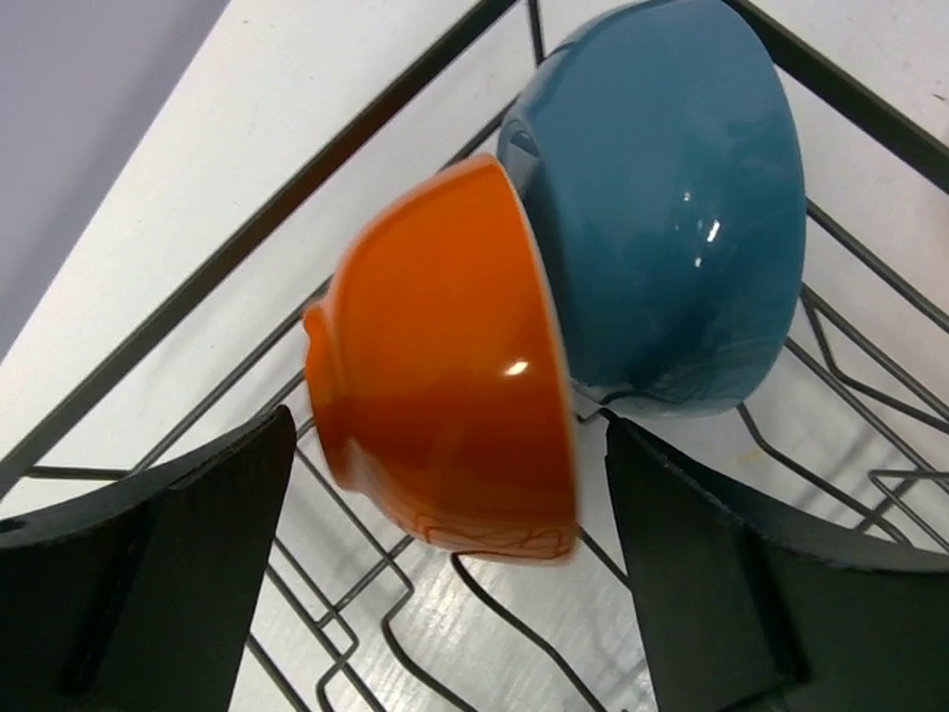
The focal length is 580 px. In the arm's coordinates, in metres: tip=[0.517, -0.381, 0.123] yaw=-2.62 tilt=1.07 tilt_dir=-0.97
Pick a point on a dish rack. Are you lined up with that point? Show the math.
Dish rack: at (337, 683)
Going straight down, the gripper lands at: (449, 428)
Gap right in the picture ≈ -0.065 m
Gap up in the picture ≈ -0.099 m
Picture right, in the arm's axes = (cos(yaw), sin(yaw)) = (cos(-2.62), sin(-2.62)) = (-0.867, -0.498)
Picture up, in the arm's axes = (-sin(yaw), cos(yaw)) = (0.498, -0.867)
Move = gap right * picture right + gap up * picture up = -0.065 * (-0.867, -0.498) + (-0.099) * (0.498, -0.867) = (0.007, 0.118) m
New position = tip + move = (0.517, -0.381) + (0.007, 0.118) = (0.524, -0.263) m
Length of the move = sqrt(0.007^2 + 0.118^2) = 0.118 m
Lined up (within 0.02 m)? 0.118 >= 0.02, so no
